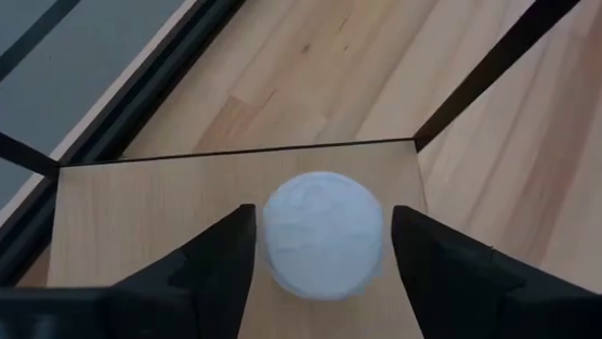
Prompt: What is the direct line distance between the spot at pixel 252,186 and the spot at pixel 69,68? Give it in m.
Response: 1.272m.

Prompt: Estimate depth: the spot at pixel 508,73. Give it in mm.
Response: 267mm.

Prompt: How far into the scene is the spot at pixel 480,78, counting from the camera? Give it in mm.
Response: 129mm.

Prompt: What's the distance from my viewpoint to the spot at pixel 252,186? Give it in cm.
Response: 18.8cm.

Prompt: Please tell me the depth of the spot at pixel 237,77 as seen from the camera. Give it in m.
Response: 0.257m.

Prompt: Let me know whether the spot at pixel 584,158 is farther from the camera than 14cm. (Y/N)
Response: Y.

